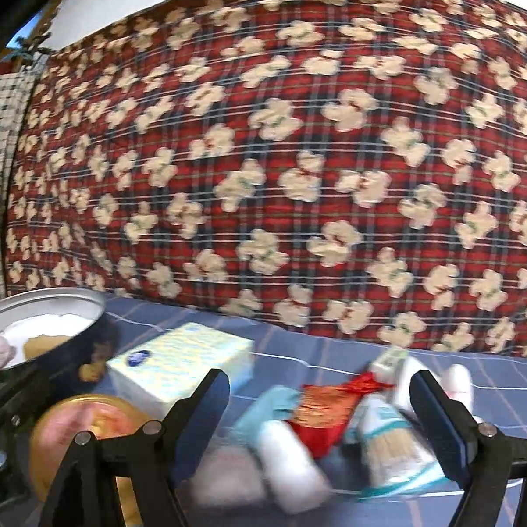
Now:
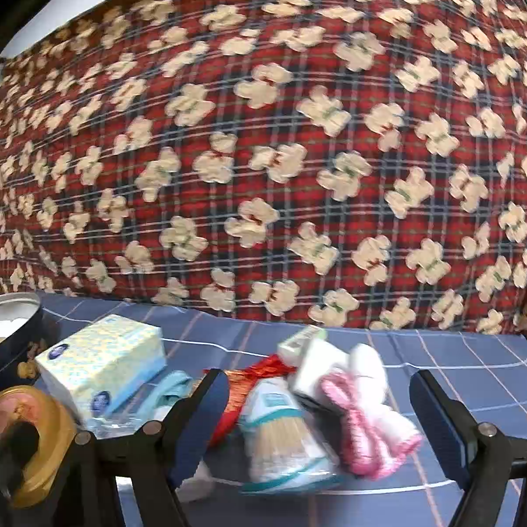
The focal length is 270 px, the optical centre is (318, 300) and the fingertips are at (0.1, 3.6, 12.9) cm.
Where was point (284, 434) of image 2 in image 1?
[399, 444]
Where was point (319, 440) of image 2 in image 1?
[428, 449]
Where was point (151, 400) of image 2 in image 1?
[253, 413]
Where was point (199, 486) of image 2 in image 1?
[318, 496]
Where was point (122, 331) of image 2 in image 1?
[212, 341]
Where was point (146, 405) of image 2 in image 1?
[246, 418]
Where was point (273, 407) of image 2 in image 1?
[386, 419]
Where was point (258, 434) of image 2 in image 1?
[374, 444]
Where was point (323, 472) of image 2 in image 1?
[436, 475]
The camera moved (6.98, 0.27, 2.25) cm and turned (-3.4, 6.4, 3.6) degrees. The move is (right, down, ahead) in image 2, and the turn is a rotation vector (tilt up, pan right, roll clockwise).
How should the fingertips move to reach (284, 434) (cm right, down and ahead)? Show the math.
Same point in image 1: (399, 444)
Lens distortion: too large to triangulate
Estimated depth ≈ 16.7 cm
Right of the camera ≈ -2.3 cm
Down from the camera ≈ 9.1 cm
From the fingertips = (right, down, depth) − fingertips = (-2.3, 9.1, 16.7) − (0.1, 3.6, 12.9) = (-2.4, 5.5, 3.8) cm
Between the fingers? no
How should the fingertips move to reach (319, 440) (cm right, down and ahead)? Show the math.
Same point in image 1: (428, 449)
Lens distortion: too large to triangulate
Estimated depth ≈ 16.8 cm
Right of the camera ≈ 0.1 cm
Down from the camera ≈ 9.7 cm
From the fingertips = (right, down, depth) − fingertips = (0.1, 9.7, 16.8) − (0.1, 3.6, 12.9) = (0.0, 6.1, 3.9) cm
Between the fingers? no
